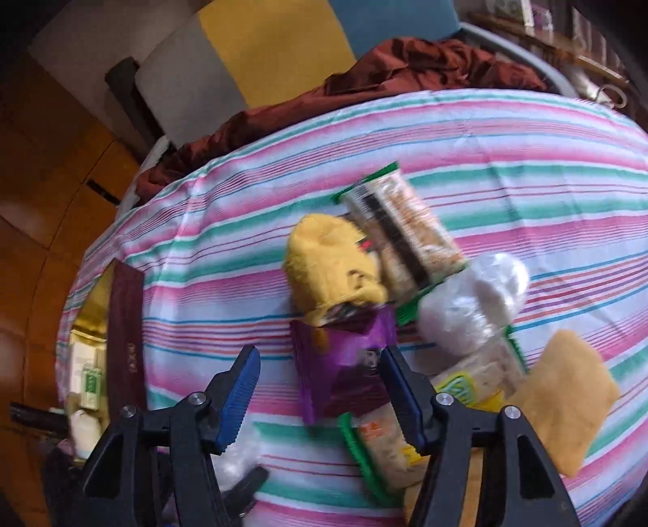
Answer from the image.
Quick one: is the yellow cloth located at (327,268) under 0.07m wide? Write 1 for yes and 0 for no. 1
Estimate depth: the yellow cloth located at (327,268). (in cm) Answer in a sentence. In this image, the depth of the yellow cloth located at (327,268) is roughly 11cm.
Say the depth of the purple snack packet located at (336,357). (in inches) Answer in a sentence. The distance from the camera to the purple snack packet located at (336,357) is 5in.
